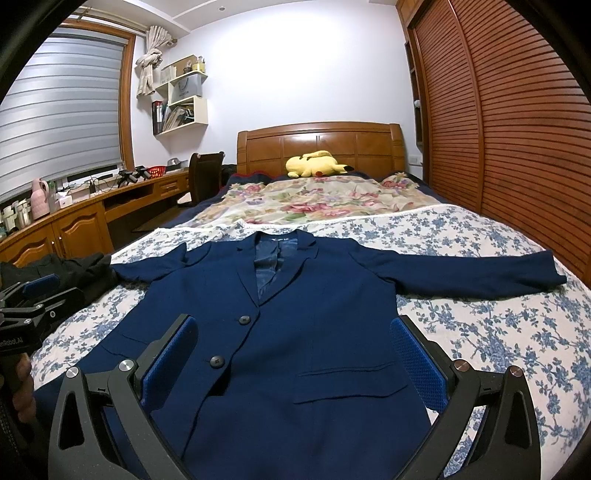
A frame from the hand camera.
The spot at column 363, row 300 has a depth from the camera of 13.1 inches.
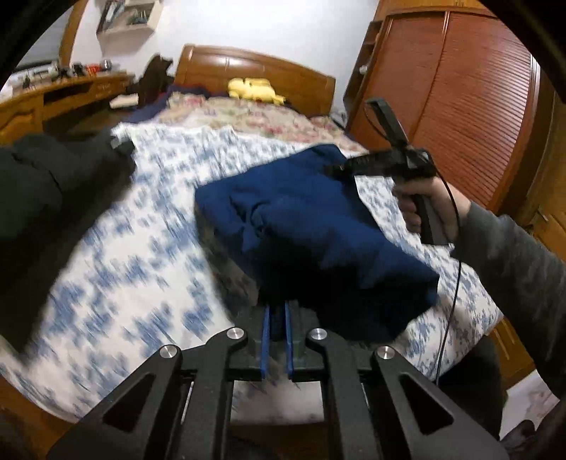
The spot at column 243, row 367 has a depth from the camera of 2.6 inches.
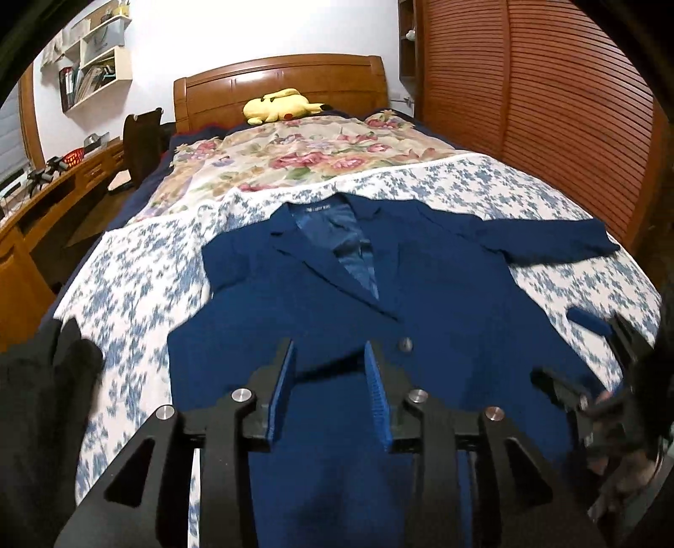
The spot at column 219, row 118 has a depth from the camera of 48.2 inches.
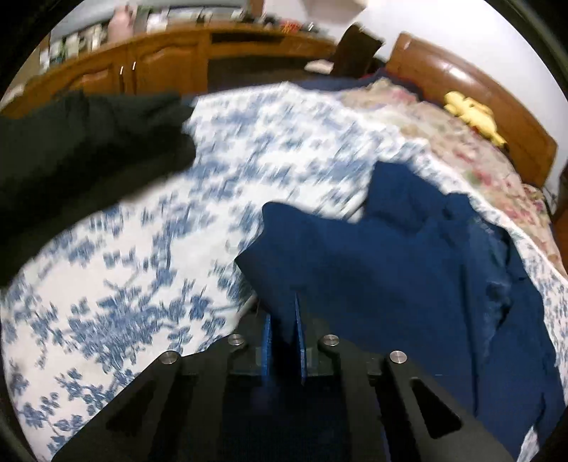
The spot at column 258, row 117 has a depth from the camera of 13.0 inches.
